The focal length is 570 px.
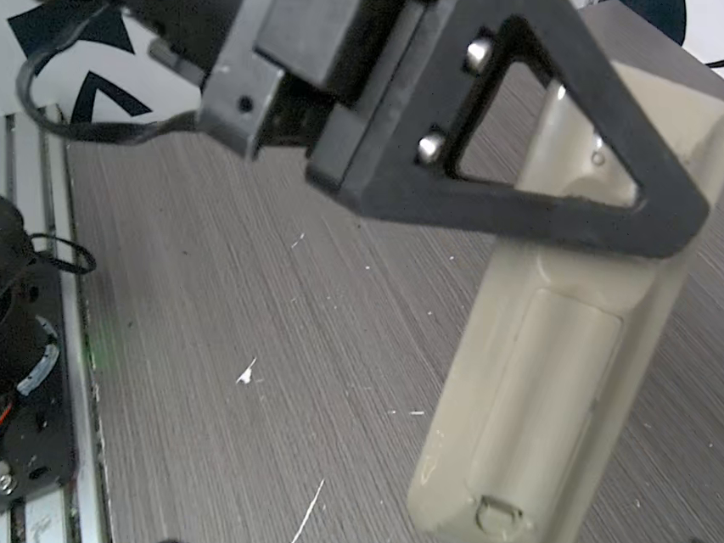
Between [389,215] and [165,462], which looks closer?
[389,215]

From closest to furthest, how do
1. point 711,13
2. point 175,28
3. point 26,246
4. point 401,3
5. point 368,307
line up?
point 401,3
point 175,28
point 26,246
point 368,307
point 711,13

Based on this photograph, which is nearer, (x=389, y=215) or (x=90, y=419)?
(x=389, y=215)

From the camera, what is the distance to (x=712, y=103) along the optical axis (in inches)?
5.00

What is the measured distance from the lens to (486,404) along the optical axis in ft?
0.485

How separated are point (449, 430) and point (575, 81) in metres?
0.090

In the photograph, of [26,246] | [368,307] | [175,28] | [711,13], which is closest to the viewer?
[175,28]

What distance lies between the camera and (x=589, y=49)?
0.116 m

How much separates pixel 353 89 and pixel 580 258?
0.067 m

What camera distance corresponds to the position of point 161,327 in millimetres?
470

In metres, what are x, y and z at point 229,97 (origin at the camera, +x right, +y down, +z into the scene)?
(-0.024, -0.031, 0.112)

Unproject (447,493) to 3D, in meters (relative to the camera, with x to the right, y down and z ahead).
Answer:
(0.024, 0.056, 0.157)

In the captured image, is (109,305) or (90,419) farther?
(109,305)

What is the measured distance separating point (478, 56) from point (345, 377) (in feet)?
1.095

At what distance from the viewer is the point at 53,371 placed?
1.461 ft

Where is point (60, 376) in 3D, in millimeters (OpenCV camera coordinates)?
(-212, 69, 445)

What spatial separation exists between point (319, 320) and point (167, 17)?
1.082 feet

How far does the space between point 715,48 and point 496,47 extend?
705mm

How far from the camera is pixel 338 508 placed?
37.2 cm

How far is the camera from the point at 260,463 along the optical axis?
39.6 centimetres

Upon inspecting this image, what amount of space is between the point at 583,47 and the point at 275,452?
340 millimetres

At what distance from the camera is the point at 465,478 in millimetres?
153

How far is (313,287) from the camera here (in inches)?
19.00
